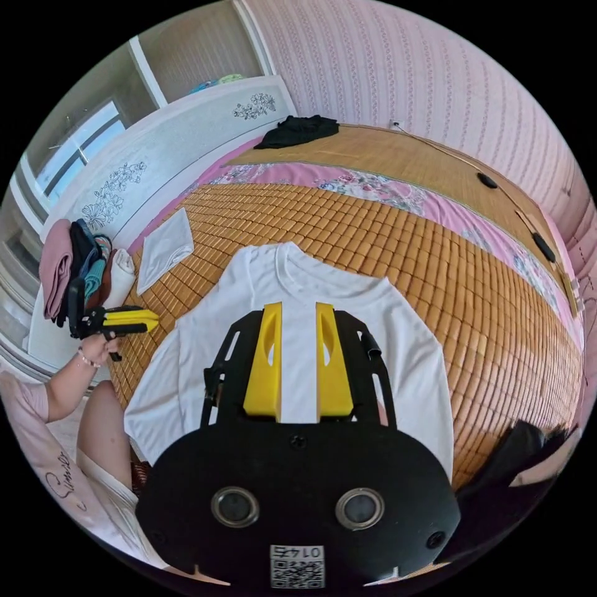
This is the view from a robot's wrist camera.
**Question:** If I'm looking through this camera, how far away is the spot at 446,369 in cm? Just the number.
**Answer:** 20

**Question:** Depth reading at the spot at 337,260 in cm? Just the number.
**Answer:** 32

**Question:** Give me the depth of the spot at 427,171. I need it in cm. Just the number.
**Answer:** 42

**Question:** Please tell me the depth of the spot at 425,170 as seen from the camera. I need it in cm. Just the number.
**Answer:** 43

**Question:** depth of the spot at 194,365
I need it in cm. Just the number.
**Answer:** 27

